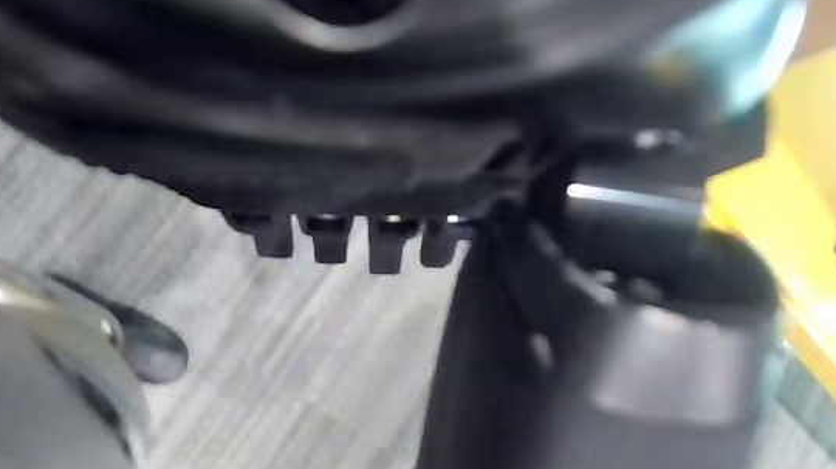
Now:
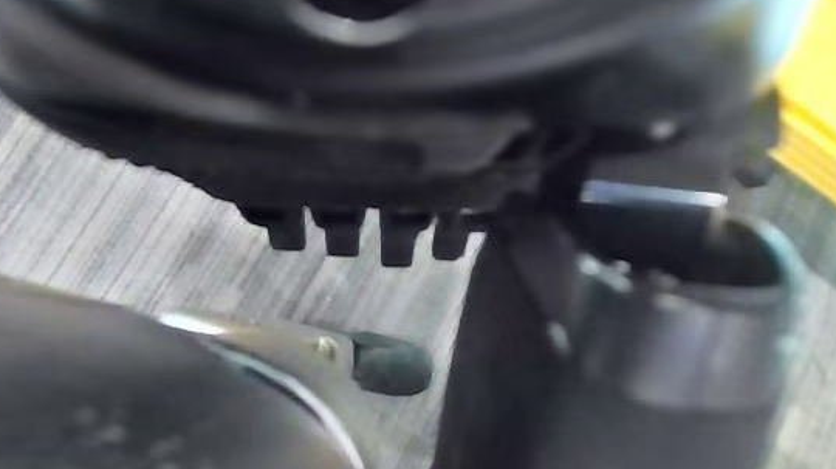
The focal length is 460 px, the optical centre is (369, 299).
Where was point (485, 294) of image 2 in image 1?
on the gripper
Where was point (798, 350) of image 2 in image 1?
hidden
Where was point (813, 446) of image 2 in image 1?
hidden
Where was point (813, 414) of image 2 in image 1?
hidden
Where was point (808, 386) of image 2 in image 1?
hidden
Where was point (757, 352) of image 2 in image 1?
on the gripper
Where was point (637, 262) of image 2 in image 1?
on the gripper
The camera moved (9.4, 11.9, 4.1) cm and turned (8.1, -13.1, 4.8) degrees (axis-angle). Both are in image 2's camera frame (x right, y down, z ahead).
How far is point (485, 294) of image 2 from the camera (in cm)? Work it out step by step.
Same point in image 1: it moves with the camera, so can't triangulate
Estimated depth ≈ 6.1 cm
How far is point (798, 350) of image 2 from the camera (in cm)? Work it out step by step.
Same point in image 1: hidden, so can't triangulate
Estimated depth ≈ 65.1 cm
